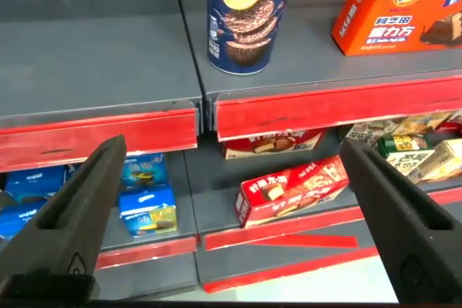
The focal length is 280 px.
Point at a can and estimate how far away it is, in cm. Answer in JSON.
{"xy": [244, 20], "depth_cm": 26.0}
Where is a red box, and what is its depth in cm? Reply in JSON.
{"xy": [287, 191], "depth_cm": 56.8}
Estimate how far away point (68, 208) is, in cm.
8.3
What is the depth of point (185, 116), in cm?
27.8
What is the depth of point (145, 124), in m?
0.271
